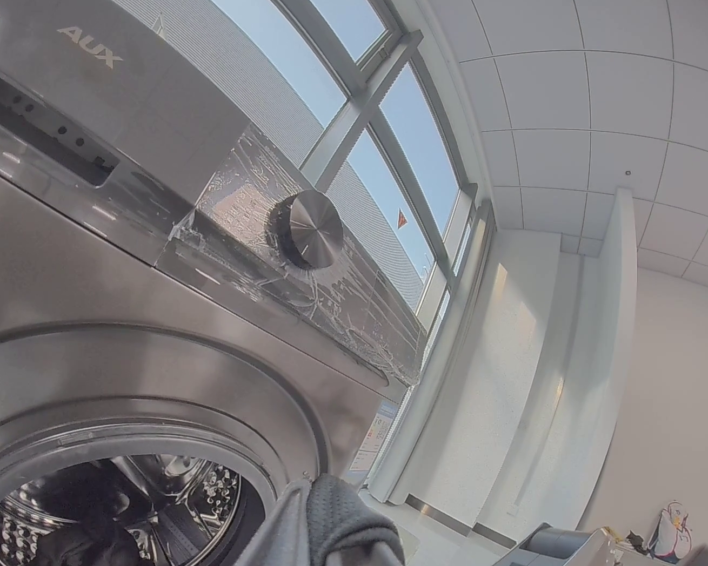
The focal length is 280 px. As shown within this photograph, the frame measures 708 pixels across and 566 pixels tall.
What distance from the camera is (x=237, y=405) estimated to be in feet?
0.642

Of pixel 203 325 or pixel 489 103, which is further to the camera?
pixel 489 103

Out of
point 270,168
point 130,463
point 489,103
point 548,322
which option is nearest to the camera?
point 270,168

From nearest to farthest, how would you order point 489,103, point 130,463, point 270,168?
point 270,168
point 130,463
point 489,103

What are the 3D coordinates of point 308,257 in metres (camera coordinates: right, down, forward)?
(-0.032, -0.018, 0.201)

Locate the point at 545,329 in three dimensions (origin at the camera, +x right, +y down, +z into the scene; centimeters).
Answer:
(171.6, 35.0, 225.7)

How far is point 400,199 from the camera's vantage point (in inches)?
71.14

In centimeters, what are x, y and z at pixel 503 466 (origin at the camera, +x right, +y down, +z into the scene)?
(131.8, 145.7, 191.0)

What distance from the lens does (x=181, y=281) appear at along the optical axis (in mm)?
147

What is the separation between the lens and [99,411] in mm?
114

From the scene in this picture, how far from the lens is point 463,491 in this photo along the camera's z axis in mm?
1788

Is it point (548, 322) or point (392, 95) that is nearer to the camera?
point (392, 95)

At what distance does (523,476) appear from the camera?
181.7 cm

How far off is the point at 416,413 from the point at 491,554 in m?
1.340

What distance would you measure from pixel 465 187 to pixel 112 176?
2.999m

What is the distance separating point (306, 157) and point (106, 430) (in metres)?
1.303

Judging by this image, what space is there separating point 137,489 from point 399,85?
221.1cm

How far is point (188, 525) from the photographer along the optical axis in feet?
1.065

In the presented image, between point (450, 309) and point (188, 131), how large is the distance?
95.54 inches

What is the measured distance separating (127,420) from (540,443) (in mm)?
2768

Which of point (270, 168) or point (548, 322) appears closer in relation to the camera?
point (270, 168)

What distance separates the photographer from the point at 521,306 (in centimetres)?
243.4

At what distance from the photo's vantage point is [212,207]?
0.495ft
